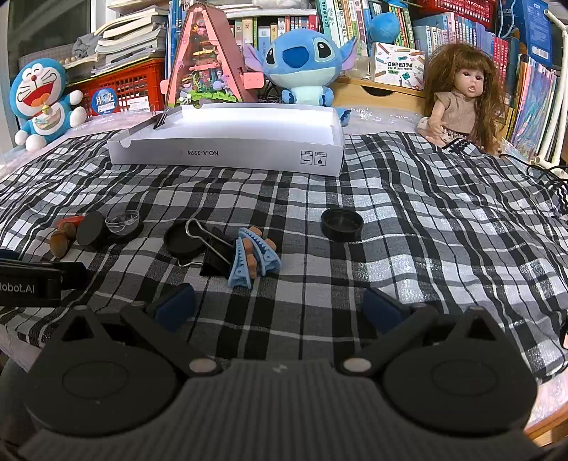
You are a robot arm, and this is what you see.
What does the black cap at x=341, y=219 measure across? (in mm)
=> Roughly 34 millimetres
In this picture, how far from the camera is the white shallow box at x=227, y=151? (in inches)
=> Roughly 10.7 inches
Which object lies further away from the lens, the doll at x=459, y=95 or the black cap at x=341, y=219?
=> The doll
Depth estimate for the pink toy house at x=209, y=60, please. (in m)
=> Roughly 0.425 metres
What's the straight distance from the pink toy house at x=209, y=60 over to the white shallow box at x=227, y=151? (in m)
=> Roughly 0.295 metres
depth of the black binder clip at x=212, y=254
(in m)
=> Roughly 0.169 metres
